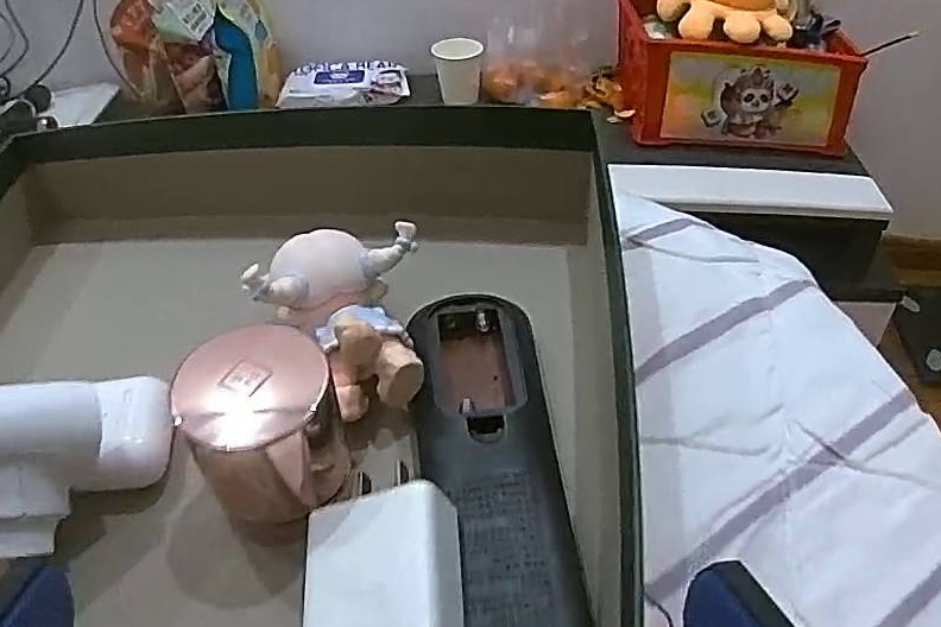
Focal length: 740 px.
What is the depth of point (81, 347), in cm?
29.7
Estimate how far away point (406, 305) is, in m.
0.291
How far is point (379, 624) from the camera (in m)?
0.173
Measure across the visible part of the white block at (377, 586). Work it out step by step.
Real size ≈ 4.1 cm
Endpoints: (305, 590), (460, 582)
Size in pixels = √((460 - 305)² + (590 - 582)²) = 155 px
